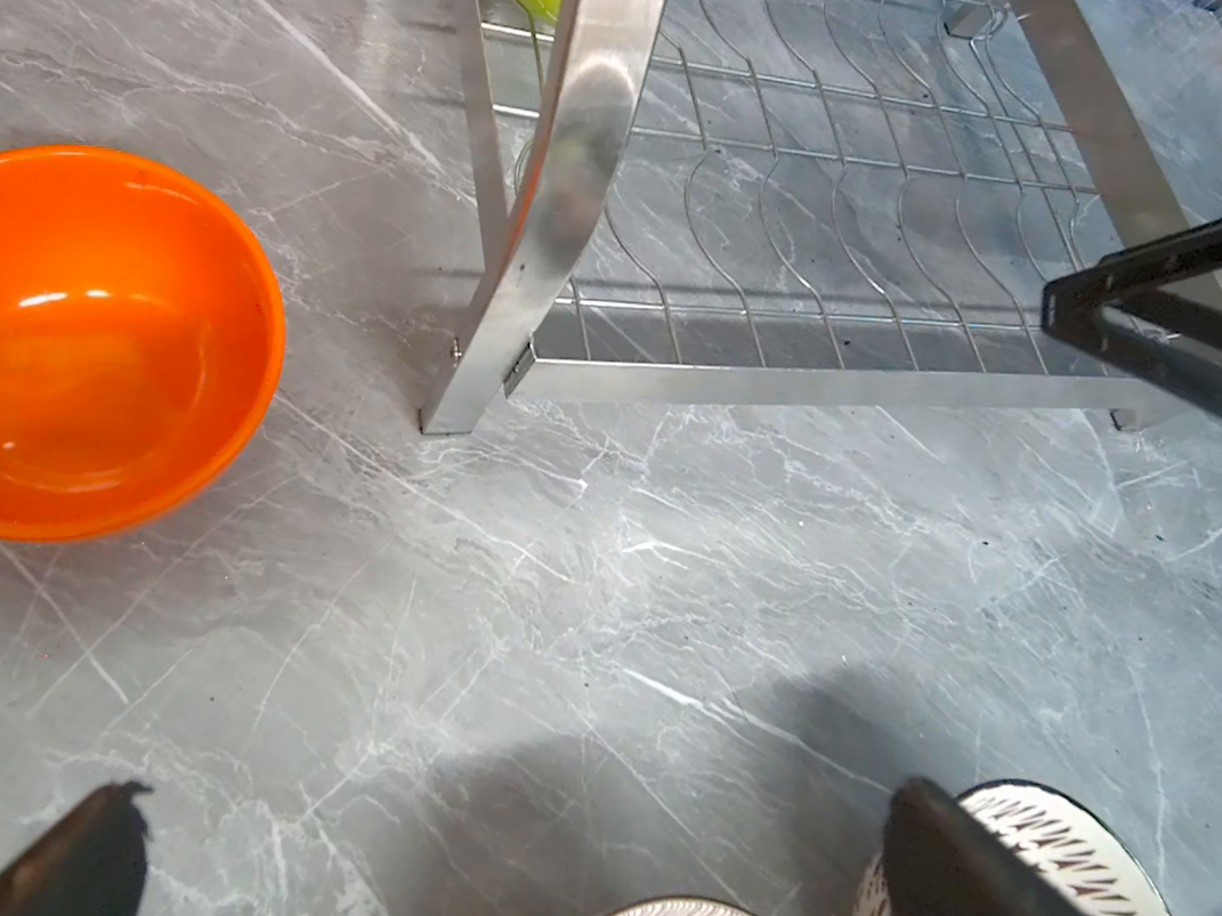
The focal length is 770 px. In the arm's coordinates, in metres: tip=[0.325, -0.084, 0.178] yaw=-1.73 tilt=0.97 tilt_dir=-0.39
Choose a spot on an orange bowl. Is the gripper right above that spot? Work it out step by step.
Orange bowl: at (54, 313)
Where the gripper would land: (356, 806)
Gap right in the image ≈ -0.107 m
Gap up in the image ≈ 0.129 m
Image right, in the arm's axes = (cos(yaw), sin(yaw)) = (cos(-1.73), sin(-1.73)) = (-0.159, -0.987)
Image up, in the arm's axes = (-sin(yaw), cos(yaw)) = (0.987, -0.159)
Move = gap right · image right + gap up · image up = -0.107 · (-0.159, -0.987) + 0.129 · (0.987, -0.159) = (0.144, 0.085) m
New position = tip + move = (0.325, -0.084) + (0.144, 0.085) = (0.469, 0.001) m
Length of the move = √(0.144² + 0.085²) = 0.167 m
Lined up (within 0.02 m)? 0.167 ≥ 0.02, so no
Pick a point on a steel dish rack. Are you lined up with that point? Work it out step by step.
Steel dish rack: at (814, 137)
Where the gripper would land: (356, 806)
Gap right in the image ≈ 0.222 m
Gap up in the image ≈ 0.309 m
Image right, in the arm's axes = (cos(yaw), sin(yaw)) = (cos(-1.73), sin(-1.73)) = (-0.159, -0.987)
Image up, in the arm's axes = (-sin(yaw), cos(yaw)) = (0.987, -0.159)
Move = gap right · image right + gap up · image up = 0.222 · (-0.159, -0.987) + 0.309 · (0.987, -0.159) = (0.270, -0.268) m
New position = tip + move = (0.325, -0.084) + (0.270, -0.268) = (0.595, -0.352) m
Length of the move = √(0.270² + (-0.268)²) = 0.380 m
Lined up (within 0.02 m)? 0.380 ≥ 0.02, so no
